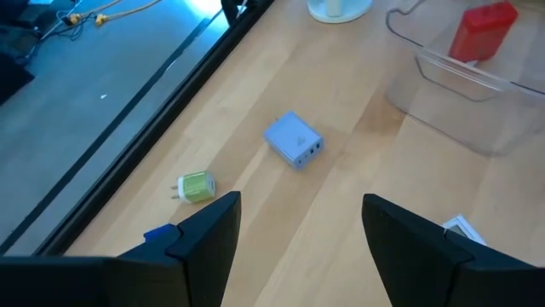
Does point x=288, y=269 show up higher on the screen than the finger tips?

no

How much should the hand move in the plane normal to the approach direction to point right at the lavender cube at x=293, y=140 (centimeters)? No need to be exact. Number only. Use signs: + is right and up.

[1, -4]

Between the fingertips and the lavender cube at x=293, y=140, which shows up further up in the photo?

the lavender cube at x=293, y=140

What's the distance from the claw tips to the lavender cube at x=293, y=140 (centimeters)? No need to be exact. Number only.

21

